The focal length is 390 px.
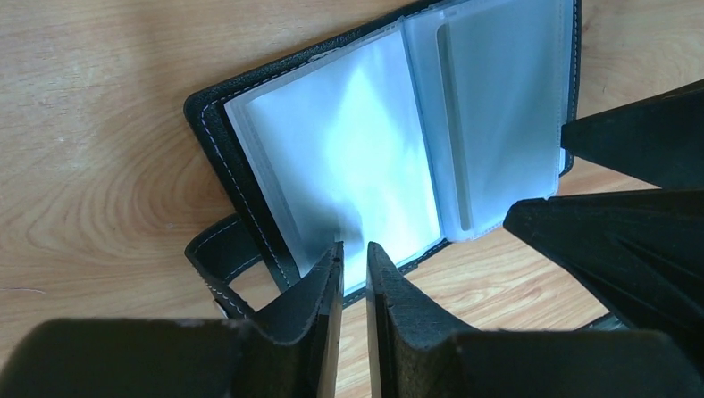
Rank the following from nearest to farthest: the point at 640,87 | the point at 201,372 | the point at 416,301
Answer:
the point at 201,372 < the point at 416,301 < the point at 640,87

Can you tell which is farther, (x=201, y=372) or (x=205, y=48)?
(x=205, y=48)

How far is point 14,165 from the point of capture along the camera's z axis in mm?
100

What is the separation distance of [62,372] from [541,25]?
6.52 inches

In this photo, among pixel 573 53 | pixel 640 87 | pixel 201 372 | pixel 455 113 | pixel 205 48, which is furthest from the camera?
pixel 640 87

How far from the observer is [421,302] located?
89 mm

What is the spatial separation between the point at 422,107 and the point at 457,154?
24mm

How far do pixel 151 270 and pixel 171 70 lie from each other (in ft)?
0.209

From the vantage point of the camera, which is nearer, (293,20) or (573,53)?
(293,20)

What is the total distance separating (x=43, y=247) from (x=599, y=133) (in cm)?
20.4

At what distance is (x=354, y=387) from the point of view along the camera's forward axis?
0.630ft

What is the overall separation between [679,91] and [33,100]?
20.4 cm

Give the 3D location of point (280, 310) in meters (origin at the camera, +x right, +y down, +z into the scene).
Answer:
(-0.015, 0.024, 0.082)

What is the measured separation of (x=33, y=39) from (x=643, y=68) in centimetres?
25.5

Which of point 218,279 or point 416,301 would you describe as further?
point 218,279

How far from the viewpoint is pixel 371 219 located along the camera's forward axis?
0.148 meters

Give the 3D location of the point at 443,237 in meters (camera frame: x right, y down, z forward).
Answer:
(0.041, 0.017, 0.171)

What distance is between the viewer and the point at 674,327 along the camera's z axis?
115 mm

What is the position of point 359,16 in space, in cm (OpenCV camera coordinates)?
(0.2, -5.9, 12.5)

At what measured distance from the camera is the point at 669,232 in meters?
0.101

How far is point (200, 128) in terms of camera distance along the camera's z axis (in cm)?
10.8

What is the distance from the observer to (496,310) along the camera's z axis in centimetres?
22.2

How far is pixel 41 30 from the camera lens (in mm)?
93
